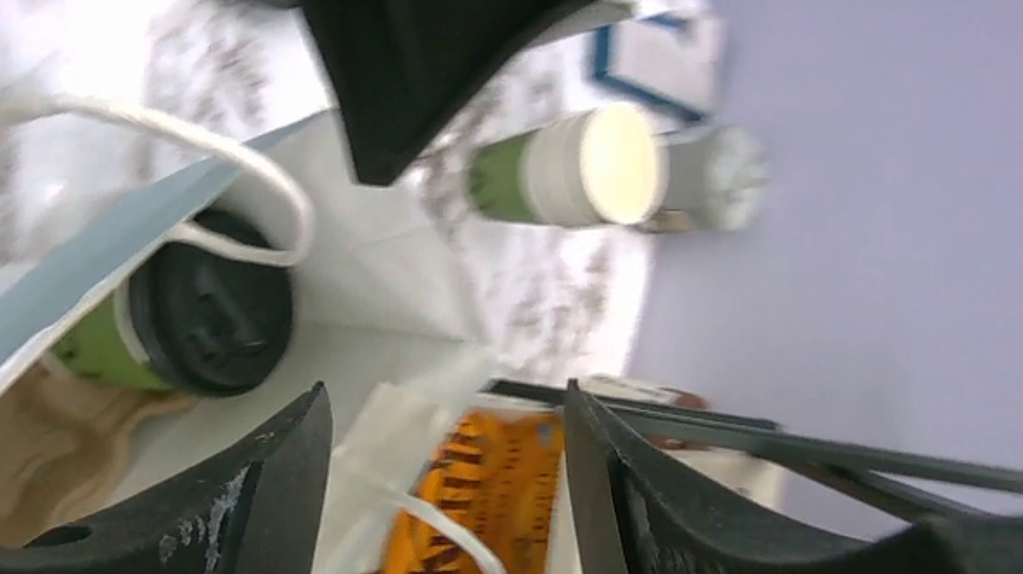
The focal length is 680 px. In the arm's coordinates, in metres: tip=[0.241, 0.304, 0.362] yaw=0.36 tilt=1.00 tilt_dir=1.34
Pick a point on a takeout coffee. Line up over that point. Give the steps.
Takeout coffee: at (205, 315)
Going straight down, the gripper lands at: (177, 338)
Offset right in the image ≈ 0.014 m
Offset up in the image ≈ 0.008 m
Image right, in the arm's axes = (cos(yaw), sin(yaw)) = (cos(0.36), sin(0.36)) = (0.936, 0.352)
Image up, in the arm's axes = (-sin(yaw), cos(yaw)) = (-0.352, 0.936)
Move = offset right × image right + offset up × image up = 0.014 × (0.936, 0.352) + 0.008 × (-0.352, 0.936) = (0.010, 0.012) m
Goal = tip + move = (0.241, 0.304) + (0.010, 0.012) = (0.251, 0.316) m
Length of the move = √(0.010² + 0.012²) = 0.016 m
Lined up before the move (within 0.02 m)? 0.016 < 0.02, so yes
